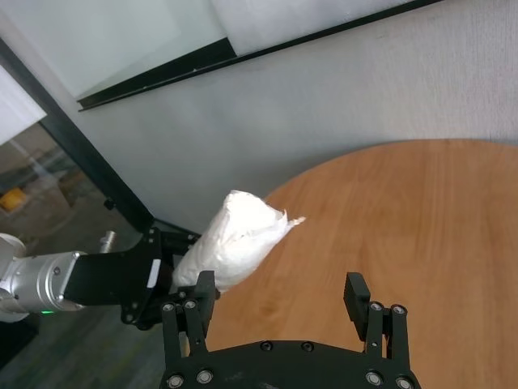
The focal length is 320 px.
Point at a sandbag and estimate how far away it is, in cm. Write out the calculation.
Pixel: (231, 244)
Edges: (210, 224), (256, 269)
Size in the image = √((256 - 210)² + (269 - 224)²) = 64 px
Physical size ≈ 4.6 cm
Distance from the camera = focal length × physical size / size in the image = 320 × 4.6 / 64 = 23.0 cm
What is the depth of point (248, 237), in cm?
21.7
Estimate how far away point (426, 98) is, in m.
0.548
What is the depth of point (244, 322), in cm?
47.4
